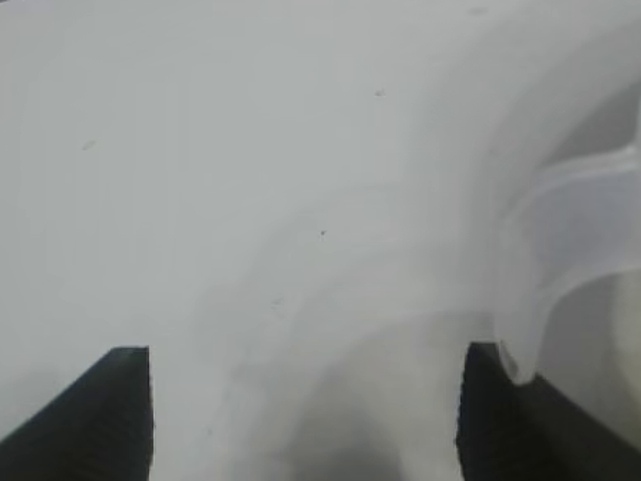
point (575,3) z-depth ... 27 centimeters.
point (334,281) z-depth ... 21 centimeters.
point (410,397) z-depth ... 18 centimeters.
